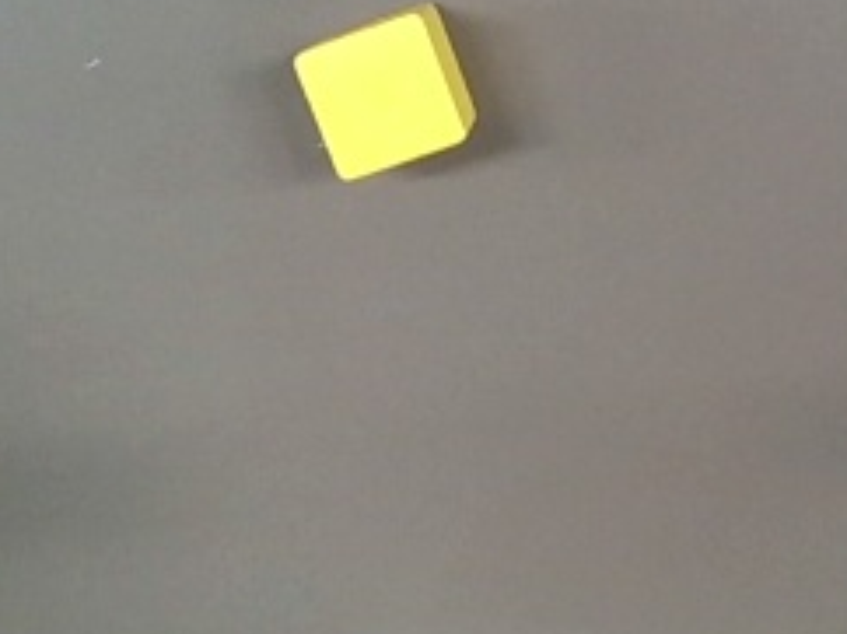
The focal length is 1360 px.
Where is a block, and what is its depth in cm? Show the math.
Location: (390, 96)
Opposite edges: (316, 123), (463, 68)
Span in pixels = √((463 − 316)² + (123 − 68)²) = 157 px
True span ≈ 5.7 cm
Distance from the camera = focal length × true span ÷ span in pixels = 1360 × 5.7 ÷ 157 = 49.4 cm
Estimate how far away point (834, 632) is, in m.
0.59
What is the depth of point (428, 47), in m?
0.48
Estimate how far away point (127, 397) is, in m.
0.57
